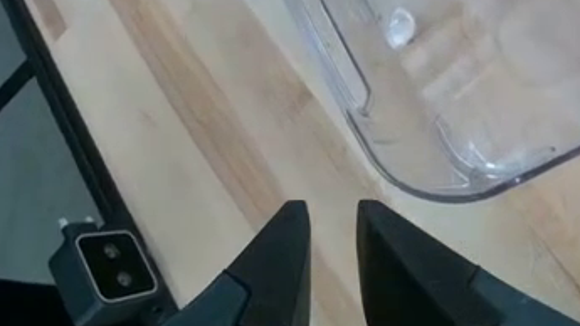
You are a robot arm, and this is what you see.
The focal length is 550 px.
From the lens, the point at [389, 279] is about 3.3 inches away.
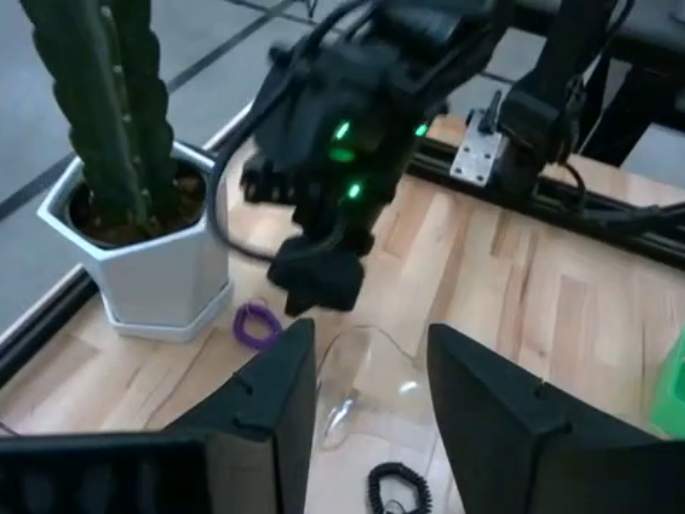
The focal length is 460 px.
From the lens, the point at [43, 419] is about 14.8 inches away.
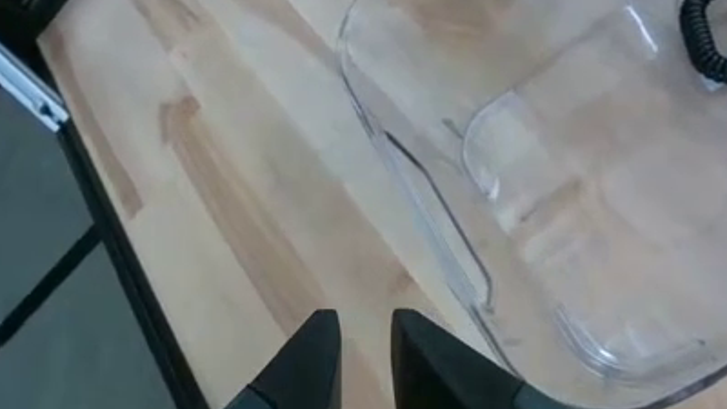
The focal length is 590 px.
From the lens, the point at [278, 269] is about 13.2 inches away.
